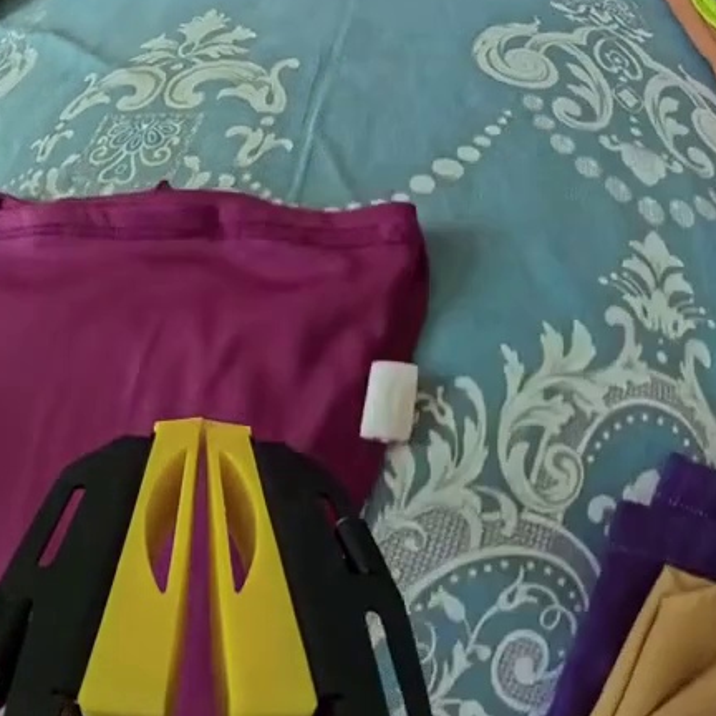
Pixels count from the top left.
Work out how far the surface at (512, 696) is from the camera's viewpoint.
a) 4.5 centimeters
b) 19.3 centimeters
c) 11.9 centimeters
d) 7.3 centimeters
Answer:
b
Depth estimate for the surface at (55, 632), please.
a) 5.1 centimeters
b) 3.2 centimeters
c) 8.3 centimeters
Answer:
a
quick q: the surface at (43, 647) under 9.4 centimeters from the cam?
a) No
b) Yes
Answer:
b
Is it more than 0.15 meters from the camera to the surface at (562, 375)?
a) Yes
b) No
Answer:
a
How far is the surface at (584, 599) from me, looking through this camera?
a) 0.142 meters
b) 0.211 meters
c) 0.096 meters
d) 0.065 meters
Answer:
b
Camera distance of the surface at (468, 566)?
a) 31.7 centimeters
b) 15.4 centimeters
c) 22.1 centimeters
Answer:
c
